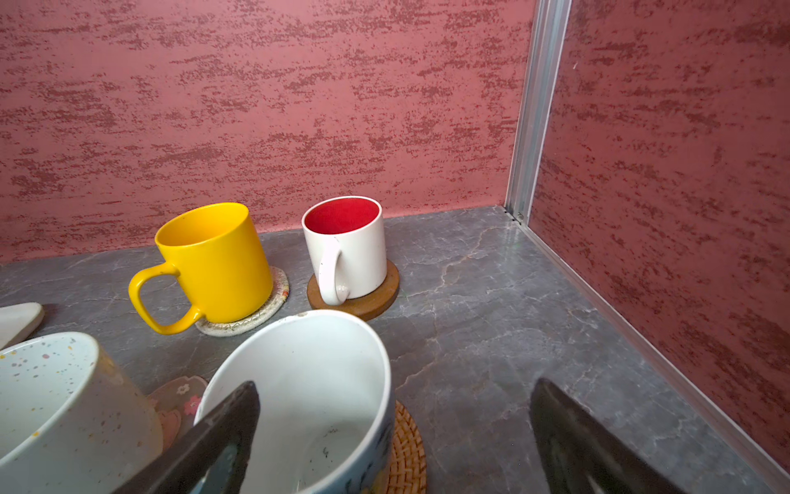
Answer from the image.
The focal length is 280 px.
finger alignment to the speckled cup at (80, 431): Left by 6.0 inches; down by 2.1 inches.
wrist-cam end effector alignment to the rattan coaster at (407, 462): Right by 0.5 inches; down by 4.7 inches.
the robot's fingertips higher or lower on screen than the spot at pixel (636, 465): Higher.
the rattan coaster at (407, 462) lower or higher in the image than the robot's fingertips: Lower.
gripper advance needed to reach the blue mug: 2.2 inches.
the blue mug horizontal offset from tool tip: Left by 1.7 inches.
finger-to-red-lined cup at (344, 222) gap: 10.0 inches.
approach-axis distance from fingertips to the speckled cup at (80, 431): 0.9 inches.
